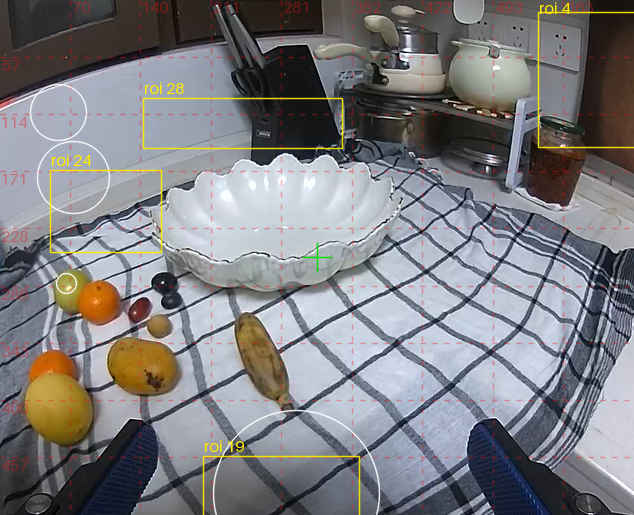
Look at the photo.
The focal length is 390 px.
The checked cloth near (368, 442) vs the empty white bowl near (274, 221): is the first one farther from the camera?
no

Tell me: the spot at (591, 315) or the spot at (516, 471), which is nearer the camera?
Looks like the spot at (516, 471).

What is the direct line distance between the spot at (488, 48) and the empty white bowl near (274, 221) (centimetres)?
Just about 48.2 cm.

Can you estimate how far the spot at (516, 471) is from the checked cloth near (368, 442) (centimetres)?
That's roughly 20.4 cm.

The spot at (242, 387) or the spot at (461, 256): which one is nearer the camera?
It's the spot at (242, 387).

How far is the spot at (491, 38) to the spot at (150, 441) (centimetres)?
Estimated: 87.8 cm.

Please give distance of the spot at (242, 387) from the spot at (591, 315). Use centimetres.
Close to 36.9 cm.

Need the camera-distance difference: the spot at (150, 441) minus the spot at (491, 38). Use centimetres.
-56.8 cm, approximately.

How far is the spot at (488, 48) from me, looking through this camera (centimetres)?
About 55.7 cm from the camera.

